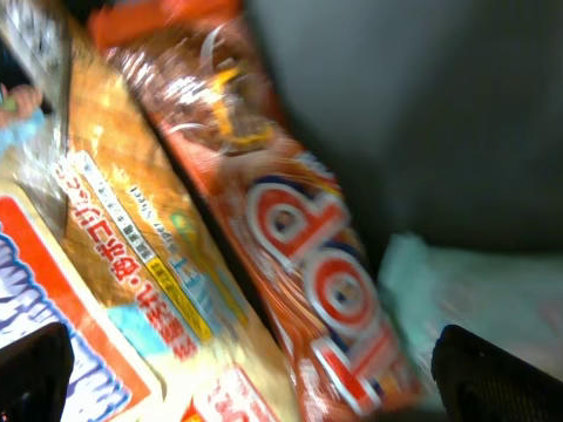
Q: How long would a straight line from the spot at pixel (452, 367) to the spot at pixel (409, 375) be? (in mm) No need to be exact.
A: around 63 mm
Q: Say which is more distant from the camera: the spot at pixel (509, 399) or the spot at pixel (394, 217).
A: the spot at pixel (394, 217)
Q: In this picture, how far from the camera is the spot at pixel (409, 375)? (in mm) No need to be exact.
A: around 148 mm
Q: Looking at this photo, is the spot at pixel (429, 124) or the spot at pixel (452, 367) farther from where the picture was taken?
A: the spot at pixel (429, 124)
Q: how far is it the spot at pixel (429, 124) to the spot at pixel (299, 165)
(in mm) No need to be exact.
A: around 54 mm
